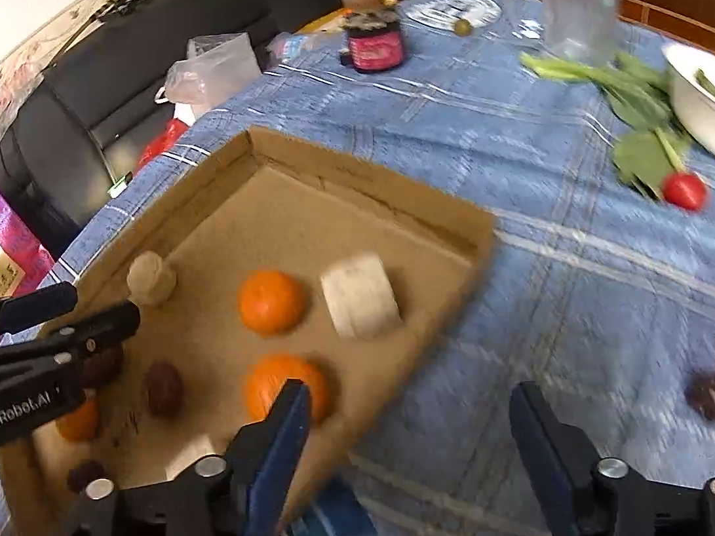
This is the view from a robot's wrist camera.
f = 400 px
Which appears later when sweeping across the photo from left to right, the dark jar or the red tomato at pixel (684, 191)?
The red tomato

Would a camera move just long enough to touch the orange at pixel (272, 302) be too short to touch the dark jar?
Yes

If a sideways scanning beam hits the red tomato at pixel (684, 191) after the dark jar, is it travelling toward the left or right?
Right

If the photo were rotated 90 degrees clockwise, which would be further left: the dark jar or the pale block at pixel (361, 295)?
The pale block

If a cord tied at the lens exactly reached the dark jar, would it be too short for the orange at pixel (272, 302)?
No

